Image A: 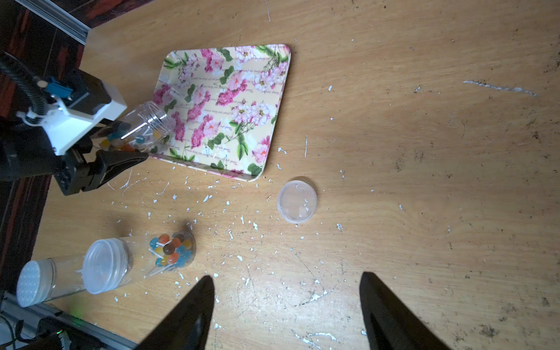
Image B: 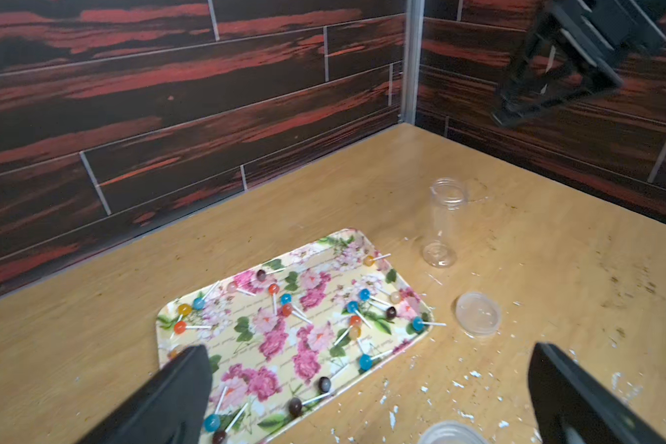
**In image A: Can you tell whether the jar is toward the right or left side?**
left

